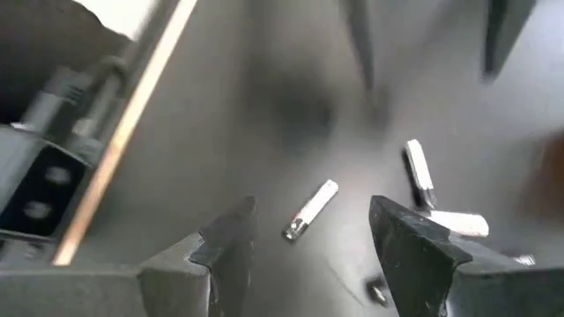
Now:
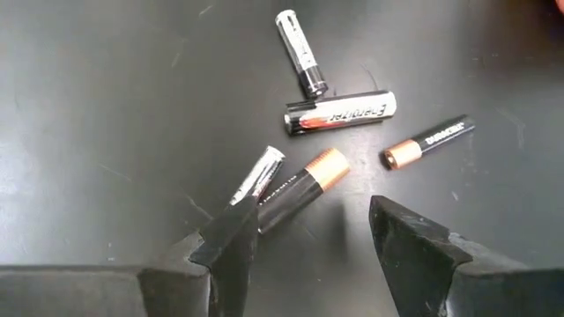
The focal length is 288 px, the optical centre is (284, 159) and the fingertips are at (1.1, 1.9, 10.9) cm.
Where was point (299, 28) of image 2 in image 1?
[423, 158]
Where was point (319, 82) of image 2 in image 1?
[433, 198]
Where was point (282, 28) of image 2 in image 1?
[410, 153]
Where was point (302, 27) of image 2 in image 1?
[426, 159]
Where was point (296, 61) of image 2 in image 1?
[417, 179]
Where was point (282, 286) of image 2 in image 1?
out of view
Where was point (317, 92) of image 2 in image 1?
[431, 206]
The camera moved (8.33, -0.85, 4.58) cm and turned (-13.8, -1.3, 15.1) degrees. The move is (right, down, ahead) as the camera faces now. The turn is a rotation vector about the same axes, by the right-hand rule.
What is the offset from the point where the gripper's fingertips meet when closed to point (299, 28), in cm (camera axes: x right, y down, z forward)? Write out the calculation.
In image 1: (423, 158)
Lens distortion: small
Corrected for the turn = (423, 158) rotated by (13.8, 1.3, -15.1) degrees = (423, 48)
Disparity in x = 423 - 299 = 124 px
Pixels from centre = 423 - 284 = 139 px
Depth = (focal length * move right - pixels from centre * move ahead) / disparity = (288 * 8.33 - 139 * 4.58) / 124 = (2399.04 - 636.62) / 124 = 1762.42 / 124 = 14.2 cm
Right of the camera = (x - centre x) * depth / focal length = (299 - 284) * 14.2 / 288 = 0.7 cm
Down from the camera = (y - centre y) * depth / focal length = (28 - 159) * 14.2 / 288 = -6.5 cm
From the fingertips = (right, down, depth) - fingertips = (0.7, -6.5, 14.2) - (1.1, 1.9, 10.9) = (-0.4, -8.4, 3.3) cm
Between the fingers? no
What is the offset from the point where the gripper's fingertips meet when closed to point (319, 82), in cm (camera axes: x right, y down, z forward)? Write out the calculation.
In image 1: (433, 198)
Lens distortion: small
Corrected for the turn = (433, 198) rotated by (13.8, 1.3, -15.1) degrees = (439, 87)
Disparity in x = 439 - 319 = 120 px
Pixels from centre = 439 - 284 = 155 px
Depth = (focal length * move right - pixels from centre * move ahead) / disparity = (288 * 8.33 - 155 * 4.58) / 120 = (2399.04 - 709.9) / 120 = 1689.14 / 120 = 14.1 cm
Right of the camera = (x - centre x) * depth / focal length = (319 - 284) * 14.1 / 288 = 1.7 cm
Down from the camera = (y - centre y) * depth / focal length = (82 - 159) * 14.1 / 288 = -3.8 cm
From the fingertips = (right, down, depth) - fingertips = (1.7, -3.8, 14.1) - (1.1, 1.9, 10.9) = (0.6, -5.7, 3.2) cm
Between the fingers? no
